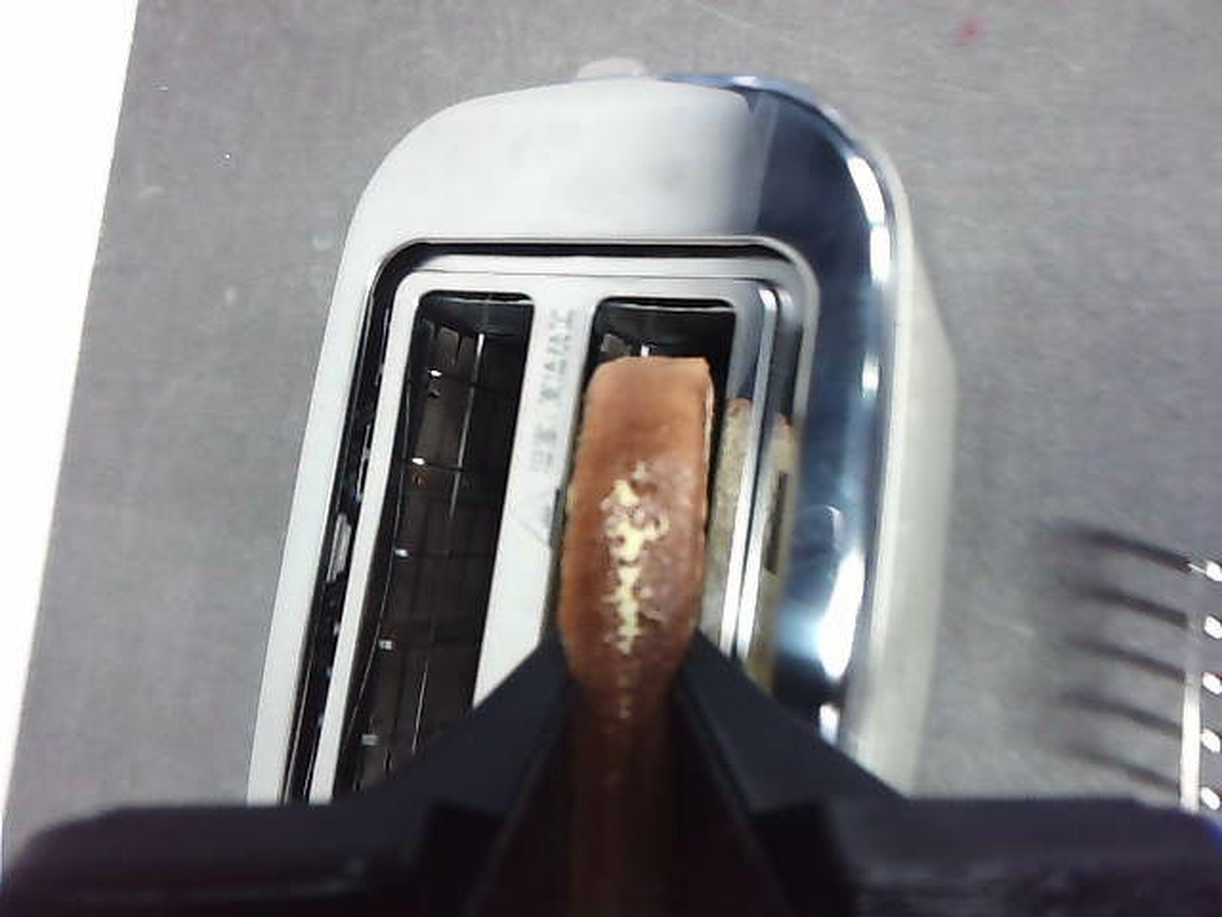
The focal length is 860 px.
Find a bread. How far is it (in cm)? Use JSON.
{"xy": [638, 488], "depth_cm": 10.3}
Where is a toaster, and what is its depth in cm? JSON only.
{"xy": [548, 230], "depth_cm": 21.6}
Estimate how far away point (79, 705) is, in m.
0.539
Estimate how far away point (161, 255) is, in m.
0.552
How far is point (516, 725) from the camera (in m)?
0.093
